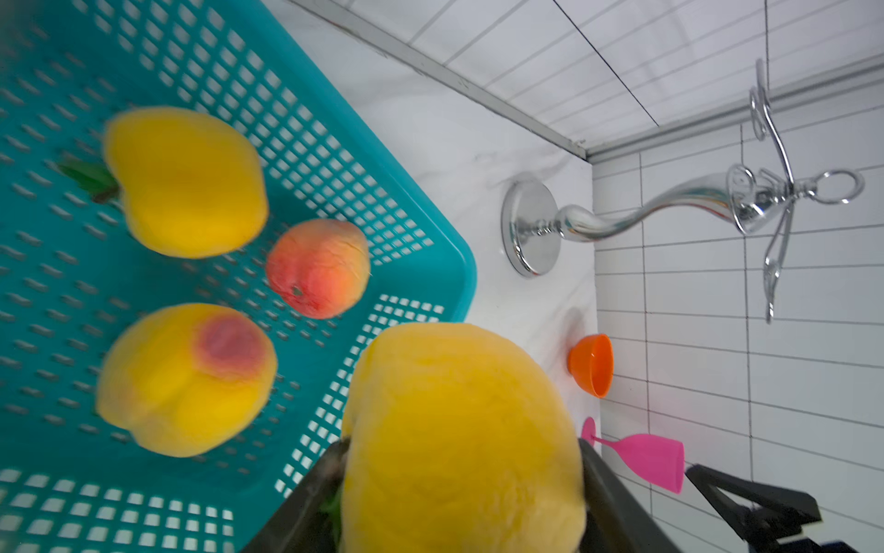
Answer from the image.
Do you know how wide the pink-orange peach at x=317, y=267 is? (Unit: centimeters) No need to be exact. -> 7 cm.
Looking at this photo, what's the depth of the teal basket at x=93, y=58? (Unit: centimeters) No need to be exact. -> 18 cm.
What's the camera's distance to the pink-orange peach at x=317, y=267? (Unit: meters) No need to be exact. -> 0.21 m.
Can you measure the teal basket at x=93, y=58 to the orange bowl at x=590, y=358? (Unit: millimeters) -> 633 mm.
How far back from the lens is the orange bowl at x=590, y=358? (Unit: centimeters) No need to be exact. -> 55 cm.
